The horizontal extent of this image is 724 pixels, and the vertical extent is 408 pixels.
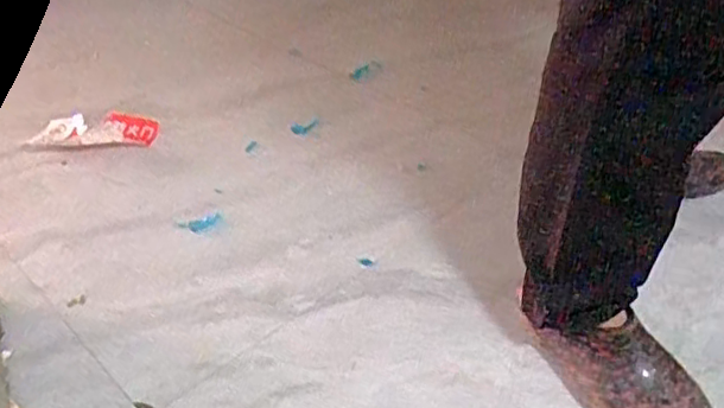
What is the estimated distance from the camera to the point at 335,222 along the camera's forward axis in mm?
885

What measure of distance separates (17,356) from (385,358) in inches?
15.31

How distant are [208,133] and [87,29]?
428mm

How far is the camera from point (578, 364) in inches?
25.99

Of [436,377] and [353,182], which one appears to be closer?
[436,377]

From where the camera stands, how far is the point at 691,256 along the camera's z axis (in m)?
0.782

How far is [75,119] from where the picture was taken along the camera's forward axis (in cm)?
112.0

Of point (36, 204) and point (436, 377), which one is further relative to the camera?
point (36, 204)

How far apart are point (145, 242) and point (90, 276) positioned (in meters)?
0.077

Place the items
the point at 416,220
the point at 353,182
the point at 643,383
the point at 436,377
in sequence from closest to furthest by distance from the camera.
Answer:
the point at 643,383
the point at 436,377
the point at 416,220
the point at 353,182

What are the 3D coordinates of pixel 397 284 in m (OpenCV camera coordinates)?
(0.038, 0.088, 0.792)

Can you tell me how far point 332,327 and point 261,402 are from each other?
4.31 inches

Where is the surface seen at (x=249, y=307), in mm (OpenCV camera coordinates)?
(-124, 115, 798)

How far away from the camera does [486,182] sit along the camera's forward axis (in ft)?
3.292

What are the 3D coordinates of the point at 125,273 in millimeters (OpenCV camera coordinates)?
(-281, 82, 858)

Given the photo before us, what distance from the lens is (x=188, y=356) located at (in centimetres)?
74.6

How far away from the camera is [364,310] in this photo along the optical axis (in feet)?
2.536

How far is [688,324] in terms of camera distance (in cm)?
72.4

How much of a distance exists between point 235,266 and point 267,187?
0.513 ft

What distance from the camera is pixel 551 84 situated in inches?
20.70

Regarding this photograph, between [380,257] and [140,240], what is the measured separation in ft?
1.013

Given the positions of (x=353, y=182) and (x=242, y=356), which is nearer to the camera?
(x=242, y=356)

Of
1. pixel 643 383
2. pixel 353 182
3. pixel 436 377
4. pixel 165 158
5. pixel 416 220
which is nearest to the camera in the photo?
pixel 643 383
